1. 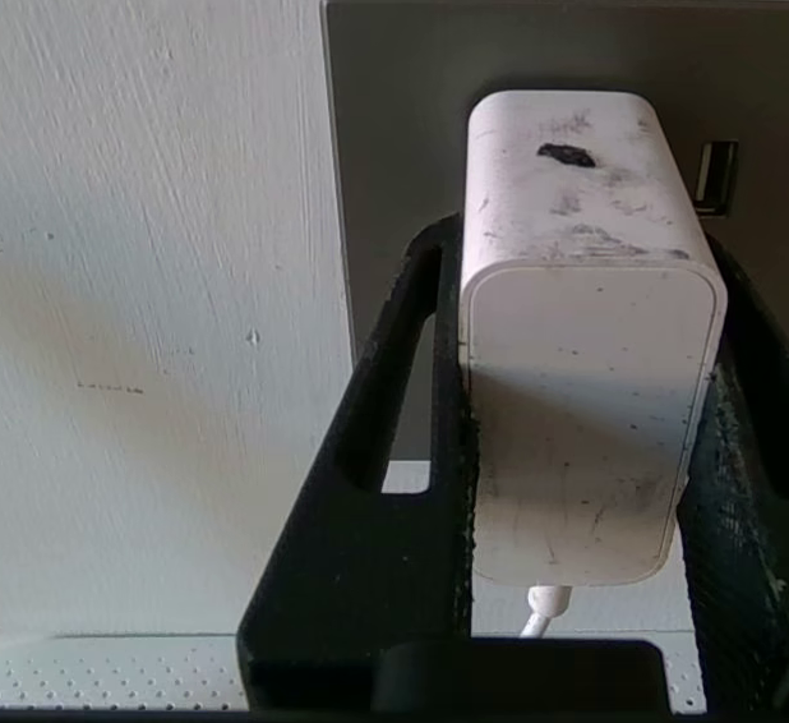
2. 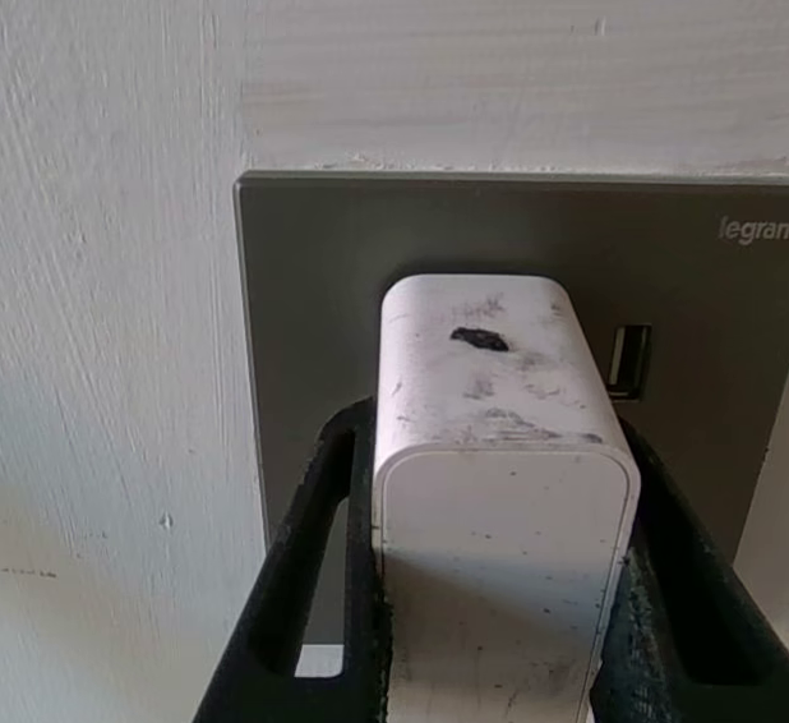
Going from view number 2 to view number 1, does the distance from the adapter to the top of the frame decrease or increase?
decrease

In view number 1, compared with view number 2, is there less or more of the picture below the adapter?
more

